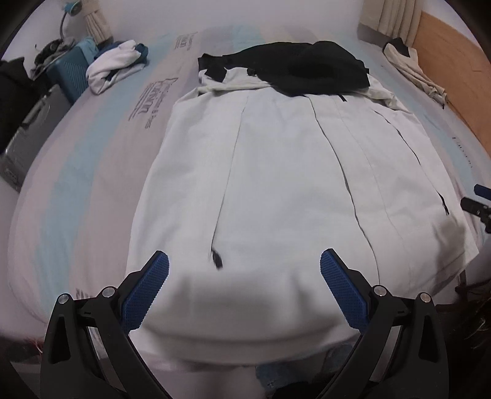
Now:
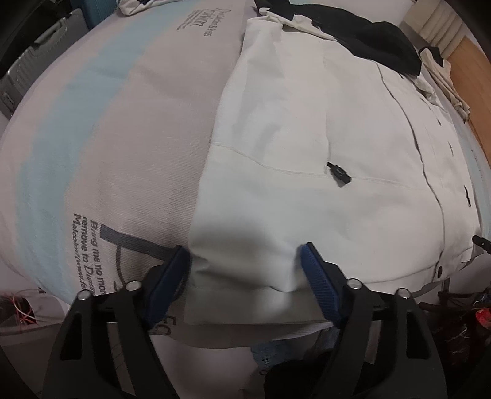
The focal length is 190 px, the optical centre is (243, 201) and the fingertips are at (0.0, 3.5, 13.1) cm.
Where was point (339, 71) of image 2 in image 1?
[253, 135]
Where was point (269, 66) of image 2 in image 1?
[175, 164]
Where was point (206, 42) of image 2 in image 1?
[144, 138]
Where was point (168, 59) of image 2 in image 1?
[117, 164]
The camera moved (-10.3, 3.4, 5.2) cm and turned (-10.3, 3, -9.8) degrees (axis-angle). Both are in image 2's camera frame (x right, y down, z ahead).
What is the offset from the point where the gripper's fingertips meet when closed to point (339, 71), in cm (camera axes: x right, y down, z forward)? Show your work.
Match in image 1: (253, 135)
Lens distortion: too large to triangulate
Depth by eye ≈ 17.5 cm
Right of the camera ≈ 12.1 cm
Down from the camera ≈ -16.5 cm
From the fingertips = (right, down, depth) - fingertips = (12.1, -16.5, 17.5) - (0.0, 3.5, 13.1) = (12.1, -20.0, 4.4) cm
Would closing now pinch that exact spot? no
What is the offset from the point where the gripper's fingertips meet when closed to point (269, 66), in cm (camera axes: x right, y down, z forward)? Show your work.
Match in image 1: (175, 164)
Lens distortion: too large to triangulate
Depth by eye ≈ 14.2 cm
Right of the camera ≈ 2.4 cm
Down from the camera ≈ -12.6 cm
From the fingertips = (right, down, depth) - fingertips = (2.4, -12.6, 14.2) - (0.0, 3.5, 13.1) = (2.4, -16.1, 1.1) cm
Would closing now pinch that exact spot? no
